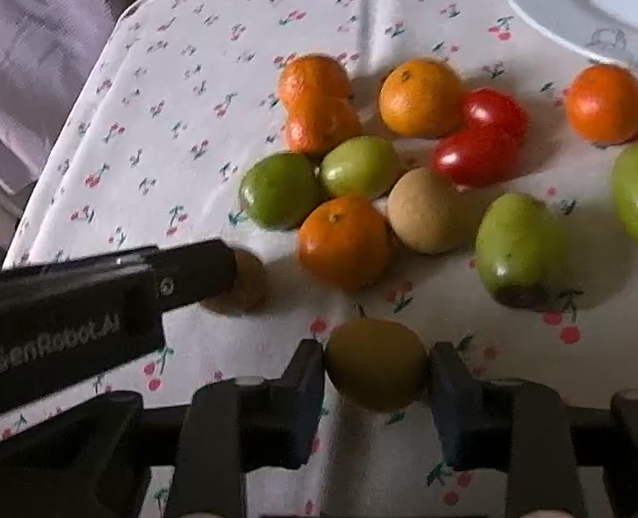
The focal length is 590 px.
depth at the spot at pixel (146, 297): 127 millimetres
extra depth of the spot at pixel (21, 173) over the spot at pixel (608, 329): 601 millimetres
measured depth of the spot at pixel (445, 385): 109 millimetres
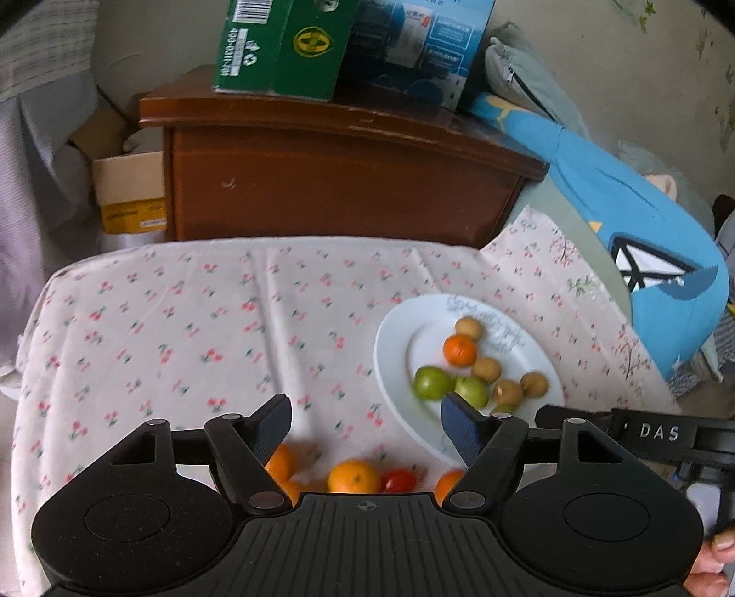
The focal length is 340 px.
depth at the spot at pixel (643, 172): 711 millimetres
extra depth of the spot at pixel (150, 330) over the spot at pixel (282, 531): 202 millimetres
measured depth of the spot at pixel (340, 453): 229 millimetres
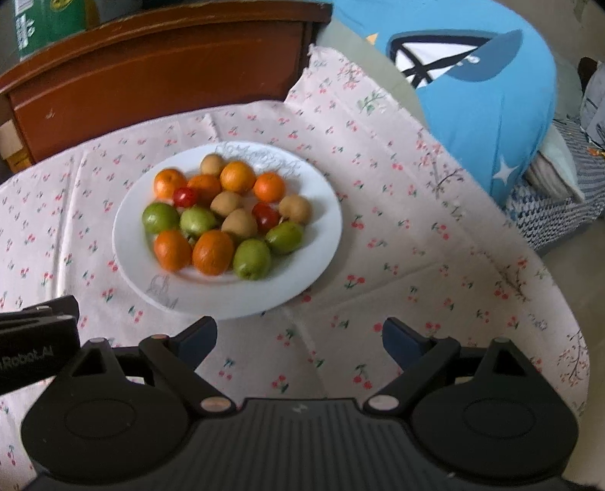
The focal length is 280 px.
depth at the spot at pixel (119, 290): 192 millimetres
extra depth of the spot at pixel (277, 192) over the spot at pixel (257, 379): 79 millimetres
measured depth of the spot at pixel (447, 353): 74 millimetres
